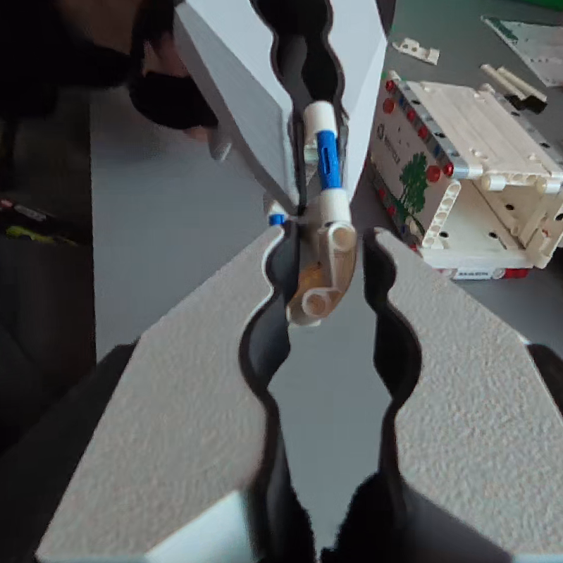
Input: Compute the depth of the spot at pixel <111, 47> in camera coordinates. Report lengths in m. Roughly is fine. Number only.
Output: 0.31
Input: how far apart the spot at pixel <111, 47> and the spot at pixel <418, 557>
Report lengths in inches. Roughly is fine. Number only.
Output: 12
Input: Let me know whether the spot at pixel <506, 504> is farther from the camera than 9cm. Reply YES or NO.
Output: NO
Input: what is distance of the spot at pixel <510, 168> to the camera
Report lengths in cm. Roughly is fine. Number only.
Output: 26
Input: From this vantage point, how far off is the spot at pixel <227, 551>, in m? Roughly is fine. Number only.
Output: 0.07
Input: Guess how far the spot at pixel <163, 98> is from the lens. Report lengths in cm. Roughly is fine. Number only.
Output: 22
